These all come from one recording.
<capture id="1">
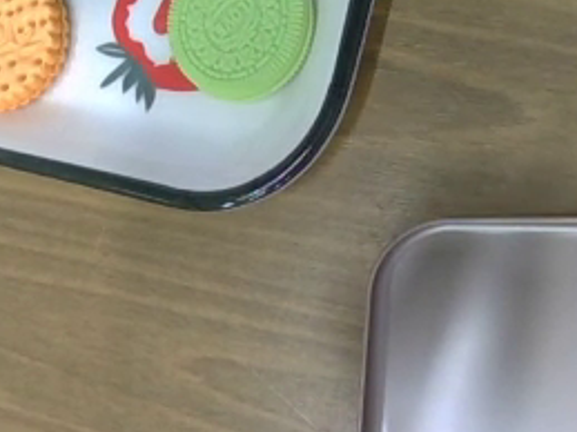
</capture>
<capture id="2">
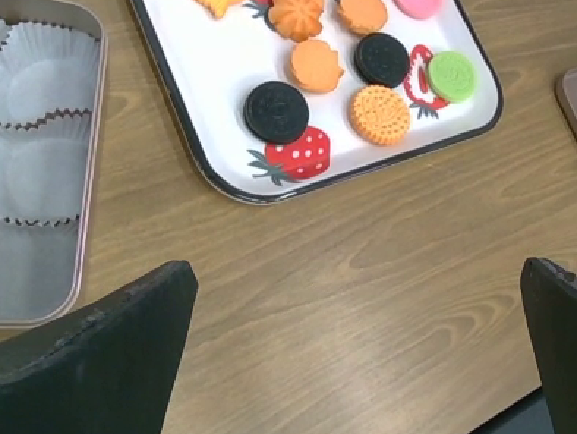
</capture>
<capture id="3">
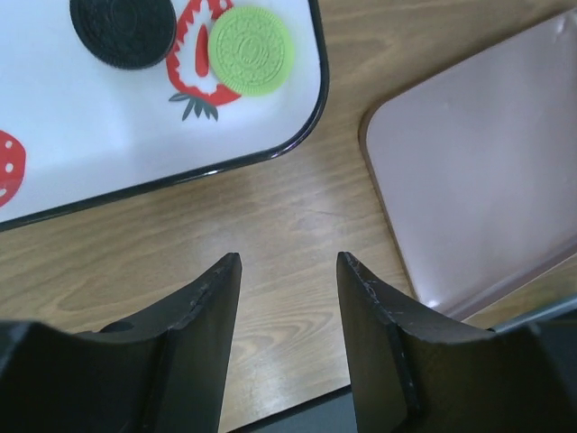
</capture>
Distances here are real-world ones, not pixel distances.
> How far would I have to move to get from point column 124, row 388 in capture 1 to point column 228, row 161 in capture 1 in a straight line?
Around 0.086 m.
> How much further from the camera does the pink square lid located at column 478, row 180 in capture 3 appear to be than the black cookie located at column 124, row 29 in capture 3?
Around 0.091 m.
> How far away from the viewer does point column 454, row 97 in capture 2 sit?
Around 0.459 m.
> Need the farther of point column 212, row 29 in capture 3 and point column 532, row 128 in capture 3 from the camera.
Point column 532, row 128 in capture 3.
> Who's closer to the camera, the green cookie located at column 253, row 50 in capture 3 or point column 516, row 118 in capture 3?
The green cookie located at column 253, row 50 in capture 3.
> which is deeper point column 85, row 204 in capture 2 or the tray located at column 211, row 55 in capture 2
The tray located at column 211, row 55 in capture 2.
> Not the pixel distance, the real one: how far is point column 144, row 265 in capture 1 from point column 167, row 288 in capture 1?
Around 0.011 m.
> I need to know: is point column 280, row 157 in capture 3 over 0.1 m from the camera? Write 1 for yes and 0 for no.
1
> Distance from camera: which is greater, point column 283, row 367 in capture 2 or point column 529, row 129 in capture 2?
Point column 529, row 129 in capture 2.
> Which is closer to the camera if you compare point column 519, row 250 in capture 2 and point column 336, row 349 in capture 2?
Point column 336, row 349 in capture 2.
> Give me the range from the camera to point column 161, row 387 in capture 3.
Around 0.063 m.
